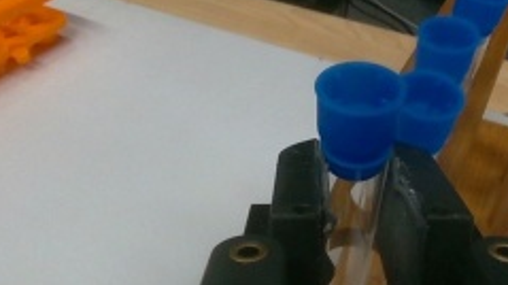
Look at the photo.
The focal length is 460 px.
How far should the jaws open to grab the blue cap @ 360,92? Roughly 0.012 m
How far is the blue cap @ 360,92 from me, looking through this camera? Roughly 0.075 m
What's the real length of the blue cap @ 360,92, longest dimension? Roughly 0.019 m
